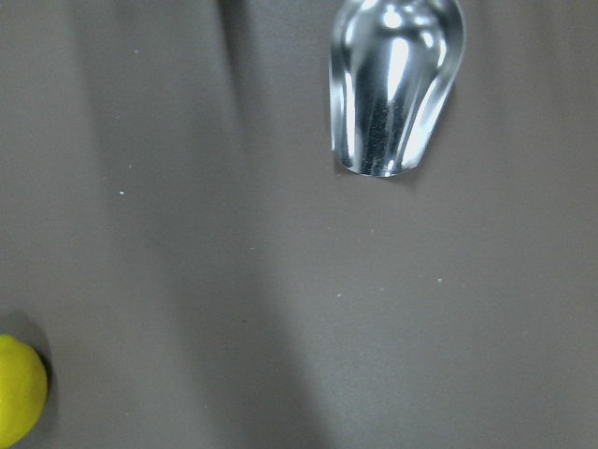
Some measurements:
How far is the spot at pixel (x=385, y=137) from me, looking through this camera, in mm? 335 millimetres.
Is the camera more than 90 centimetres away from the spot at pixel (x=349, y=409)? No.
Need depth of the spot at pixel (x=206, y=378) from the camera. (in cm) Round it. 37 centimetres.
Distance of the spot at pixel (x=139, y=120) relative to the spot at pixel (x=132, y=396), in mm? 235 millimetres.
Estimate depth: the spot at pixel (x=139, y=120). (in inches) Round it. 14 inches.
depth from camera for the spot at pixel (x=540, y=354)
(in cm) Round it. 35 centimetres.
